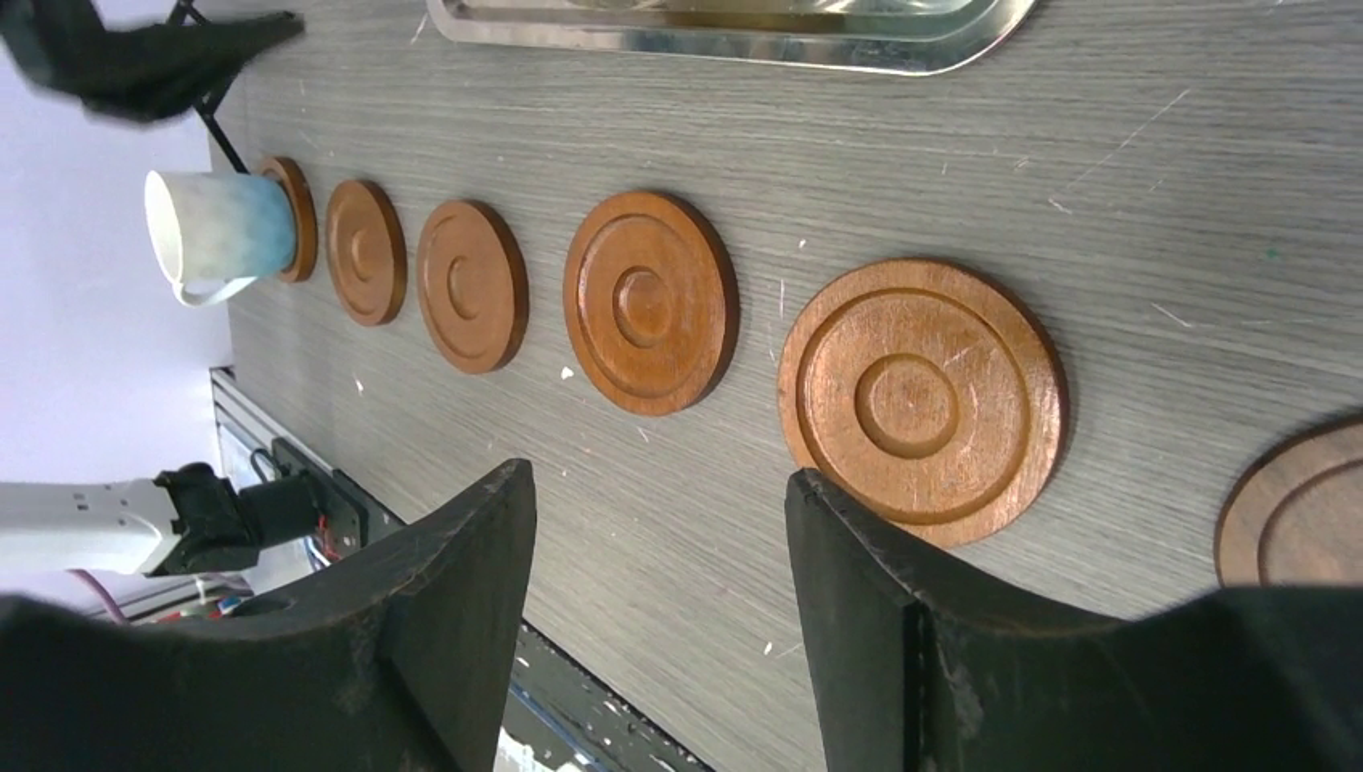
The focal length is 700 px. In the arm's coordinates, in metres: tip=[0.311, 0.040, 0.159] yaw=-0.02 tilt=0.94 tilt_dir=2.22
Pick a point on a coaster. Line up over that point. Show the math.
Coaster: pixel (920, 377)
Going straight down, the gripper lands at: (918, 385)
Offset right in the picture ≈ 0.000 m
Offset up in the picture ≈ 0.003 m
Picture right, in the arm's axes = (cos(yaw), sin(yaw)) = (cos(-0.02), sin(-0.02)) = (1.000, -0.020)
Picture up, in the arm's axes = (-sin(yaw), cos(yaw)) = (0.020, 1.000)
Move = offset right × picture right + offset up × picture up = 0.000 × (1.000, -0.020) + 0.003 × (0.020, 1.000) = (0.000, 0.003) m
Goal = tip + move = (0.311, 0.040) + (0.000, 0.003) = (0.311, 0.043) m
Distance to move = √(0.000² + 0.003²) = 0.003 m
Already lined up (within 0.02 m)? 0.003 < 0.02, so yes
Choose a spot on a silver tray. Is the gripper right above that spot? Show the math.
Silver tray: pixel (883, 36)
Going straight down, the gripper lands at: (918, 385)
Offset right in the picture ≈ -0.019 m
Offset up in the picture ≈ 0.125 m
Picture right, in the arm's axes = (cos(yaw), sin(yaw)) = (cos(-0.02), sin(-0.02)) = (1.000, -0.020)
Picture up, in the arm's axes = (-sin(yaw), cos(yaw)) = (0.020, 1.000)
Move = offset right × picture right + offset up × picture up = -0.019 × (1.000, -0.020) + 0.125 × (0.020, 1.000) = (-0.017, 0.125) m
Goal = tip + move = (0.311, 0.040) + (-0.017, 0.125) = (0.294, 0.165) m
Distance to move = √((-0.017)² + 0.125²) = 0.126 m
Lined up (within 0.02 m)? 0.126 ≥ 0.02, so no
